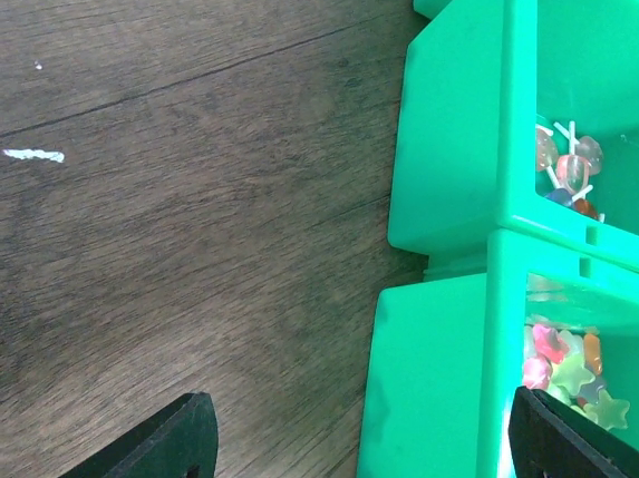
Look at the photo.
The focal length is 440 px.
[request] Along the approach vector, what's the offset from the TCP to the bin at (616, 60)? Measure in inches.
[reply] Roughly 6.0 in ahead of the tips.
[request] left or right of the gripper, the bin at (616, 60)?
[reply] Right!
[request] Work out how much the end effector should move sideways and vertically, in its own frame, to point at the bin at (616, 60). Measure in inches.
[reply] Move 4.7 in to the right and 2.8 in up.
